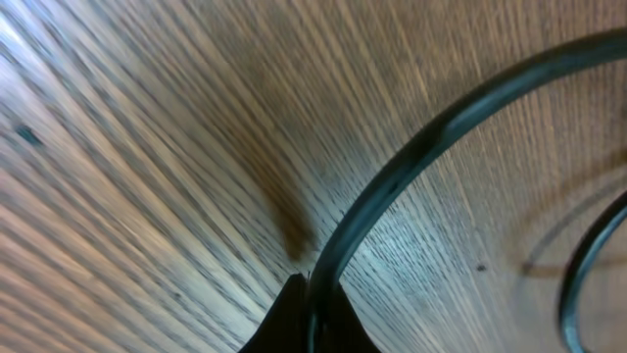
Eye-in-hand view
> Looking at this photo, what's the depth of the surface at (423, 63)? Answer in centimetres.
7.8
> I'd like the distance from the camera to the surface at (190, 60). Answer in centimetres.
6.7
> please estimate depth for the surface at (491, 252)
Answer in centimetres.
12.1
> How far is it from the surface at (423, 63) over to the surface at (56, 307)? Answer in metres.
0.124
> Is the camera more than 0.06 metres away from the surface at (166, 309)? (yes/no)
yes
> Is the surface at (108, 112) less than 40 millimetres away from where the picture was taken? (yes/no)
no
